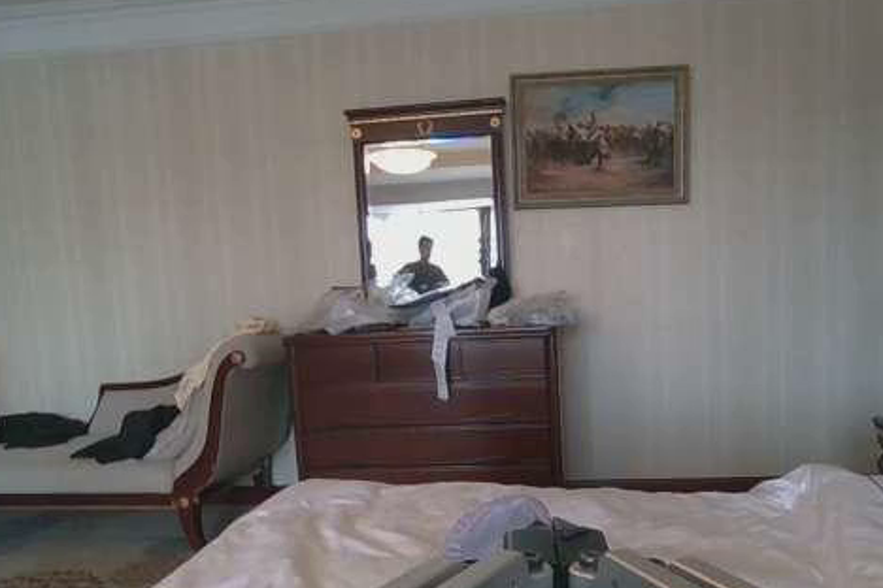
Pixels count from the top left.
The width of the gilt-framed landscape painting at (599, 134) is 0.80 m.
The distance from the camera to the gilt-framed landscape painting at (599, 134) is 3.41 m.
